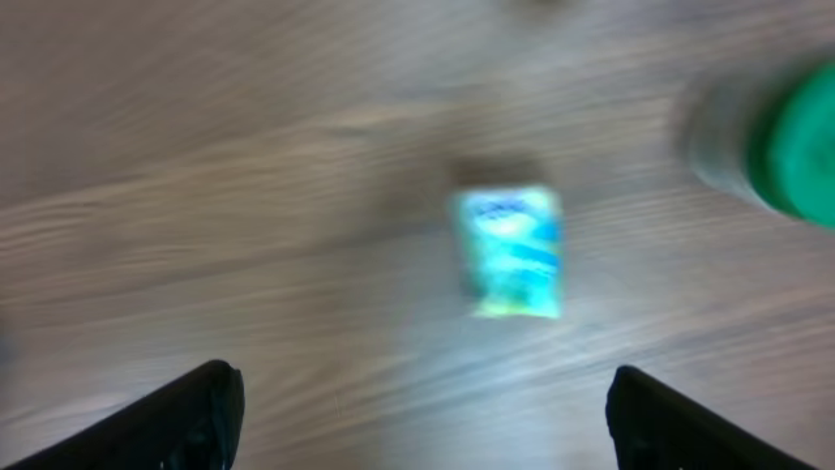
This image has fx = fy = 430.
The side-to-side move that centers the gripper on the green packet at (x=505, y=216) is 0.05 meters right.
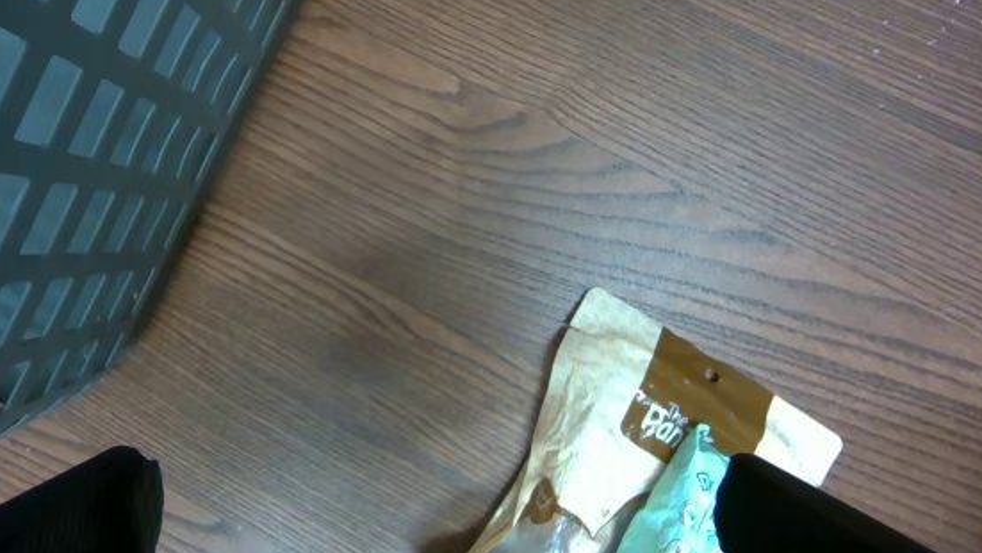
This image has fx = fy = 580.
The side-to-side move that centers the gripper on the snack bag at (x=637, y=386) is 0.10 meters right.
